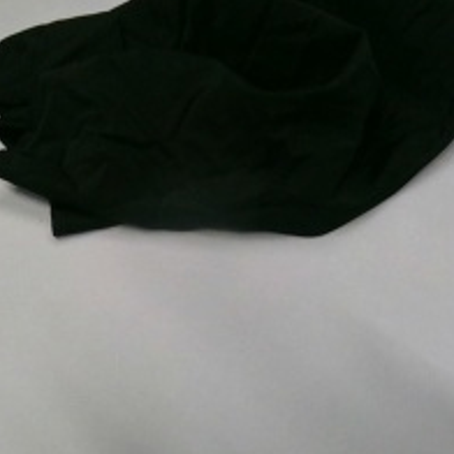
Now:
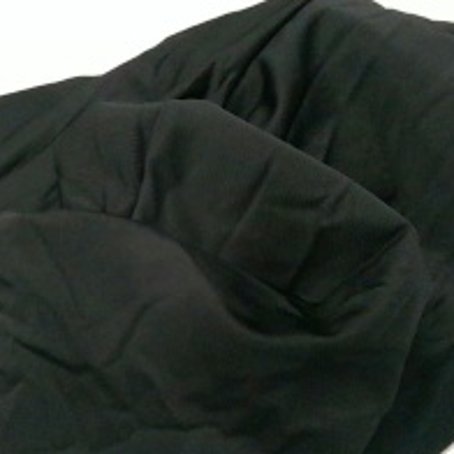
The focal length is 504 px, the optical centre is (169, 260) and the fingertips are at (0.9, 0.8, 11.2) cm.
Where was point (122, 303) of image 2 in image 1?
[177, 98]
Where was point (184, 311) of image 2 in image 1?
[221, 91]
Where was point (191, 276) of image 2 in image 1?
[224, 72]
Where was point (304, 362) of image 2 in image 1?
[301, 105]
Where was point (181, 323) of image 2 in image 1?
[220, 99]
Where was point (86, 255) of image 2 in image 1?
[150, 73]
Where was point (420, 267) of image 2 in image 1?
[372, 52]
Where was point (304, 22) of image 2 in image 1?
out of view
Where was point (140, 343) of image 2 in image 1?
[190, 121]
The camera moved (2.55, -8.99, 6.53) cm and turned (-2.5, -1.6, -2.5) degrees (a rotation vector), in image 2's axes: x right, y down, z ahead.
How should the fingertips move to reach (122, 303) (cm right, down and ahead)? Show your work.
In image 1: (177, 98)
Lens distortion: small
With the camera's turn undone = (177, 98) rotated by (2.5, 1.6, 2.5) degrees = (199, 74)
Shift in y = 74 - 303 = -229 px
Pixels from centre = 74 - 260 = -186 px
Depth = (focal length * move down - pixels from centre * move ahead) / shift = (504 * (-8.99) - (-186) * 6.53) / (-229) = (-4530.96 - (-1214.58)) / (-229) = -3316.38 / (-229) = 14.5 cm
Right of the camera = (x - centre x) * depth / focal length = (122 - 169) * 14.5 / 504 = -1.4 cm
Down from the camera = (y - centre y) * depth / focal length = (303 - 260) * 14.5 / 504 = 1.2 cm
From the fingertips = (right, down, depth) - fingertips = (-1.4, 1.2, 14.5) - (0.9, 0.8, 11.2) = (-2.3, 0.4, 3.3) cm
Between the fingers? no
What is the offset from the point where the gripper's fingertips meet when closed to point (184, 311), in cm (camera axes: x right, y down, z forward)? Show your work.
In image 1: (221, 91)
Lens distortion: small
With the camera's turn undone = (221, 91) rotated by (2.5, 1.6, 2.5) degrees = (244, 68)
Shift in y = 68 - 311 = -243 px
Pixels from centre = 68 - 260 = -192 px
Depth = (focal length * move down - pixels from centre * move ahead) / shift = (504 * (-8.99) - (-192) * 6.53) / (-243) = (-4530.96 - (-1253.76)) / (-243) = -3277.2 / (-243) = 13.5 cm
Right of the camera = (x - centre x) * depth / focal length = (184 - 169) * 13.5 / 504 = 0.4 cm
Down from the camera = (y - centre y) * depth / focal length = (311 - 260) * 13.5 / 504 = 1.4 cm
From the fingertips = (right, down, depth) - fingertips = (0.4, 1.4, 13.5) - (0.9, 0.8, 11.2) = (-0.5, 0.6, 2.3) cm
Between the fingers? no
